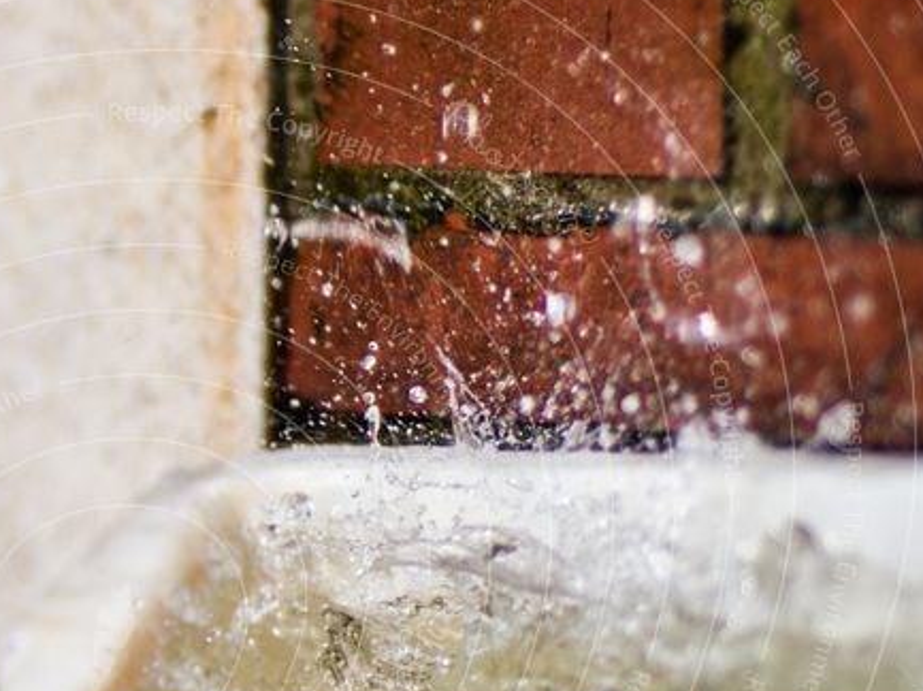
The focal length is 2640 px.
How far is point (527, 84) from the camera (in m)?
0.78
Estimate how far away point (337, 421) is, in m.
0.78
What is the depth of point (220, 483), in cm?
82.7
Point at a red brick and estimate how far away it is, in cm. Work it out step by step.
Location: (516, 62)
Edge pixels: (320, 50), (717, 75)
Apparent span = sqrt((717 - 320)**2 + (75 - 50)**2) = 398 px
True span ~ 11.8 cm
Distance = focal length * true span / apparent span = 2640 * 11.8 / 398 = 78.3 cm
